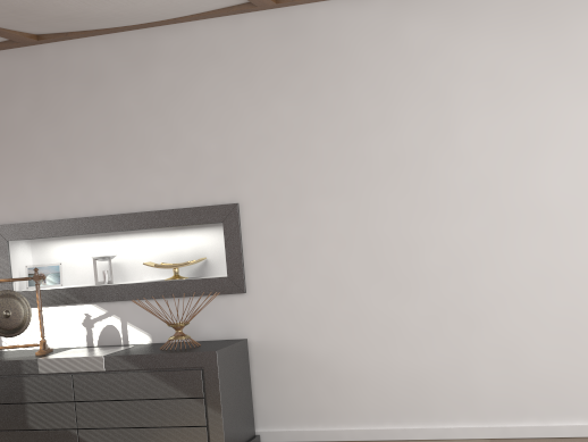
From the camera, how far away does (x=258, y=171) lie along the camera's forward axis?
5674mm

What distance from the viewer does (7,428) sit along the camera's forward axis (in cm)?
551

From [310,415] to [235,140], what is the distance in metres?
1.60

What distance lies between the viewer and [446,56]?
5.38 meters

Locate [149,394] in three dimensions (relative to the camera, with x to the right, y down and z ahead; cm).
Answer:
(-77, 92, 527)

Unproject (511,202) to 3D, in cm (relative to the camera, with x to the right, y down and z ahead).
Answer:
(113, -9, 529)

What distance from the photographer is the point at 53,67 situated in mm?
6008

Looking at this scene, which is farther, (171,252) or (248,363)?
(171,252)

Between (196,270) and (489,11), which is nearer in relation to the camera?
(489,11)

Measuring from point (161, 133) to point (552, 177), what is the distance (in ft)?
7.17

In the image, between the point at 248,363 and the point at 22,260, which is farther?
the point at 22,260

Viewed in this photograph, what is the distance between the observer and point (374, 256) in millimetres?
5499

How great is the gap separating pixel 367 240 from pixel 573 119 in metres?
1.23

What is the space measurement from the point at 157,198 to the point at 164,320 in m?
0.79

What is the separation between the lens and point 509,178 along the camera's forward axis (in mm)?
5297

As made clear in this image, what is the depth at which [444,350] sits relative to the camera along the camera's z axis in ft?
17.7

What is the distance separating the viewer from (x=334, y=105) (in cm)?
555

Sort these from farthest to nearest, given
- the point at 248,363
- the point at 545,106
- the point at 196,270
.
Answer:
the point at 196,270, the point at 248,363, the point at 545,106

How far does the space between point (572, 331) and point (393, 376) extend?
976 millimetres

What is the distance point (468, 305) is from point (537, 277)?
0.38 metres

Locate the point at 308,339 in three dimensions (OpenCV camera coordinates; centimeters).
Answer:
(8, 66, 561)

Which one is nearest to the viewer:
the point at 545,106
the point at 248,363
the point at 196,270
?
the point at 545,106

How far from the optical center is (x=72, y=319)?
19.7 ft
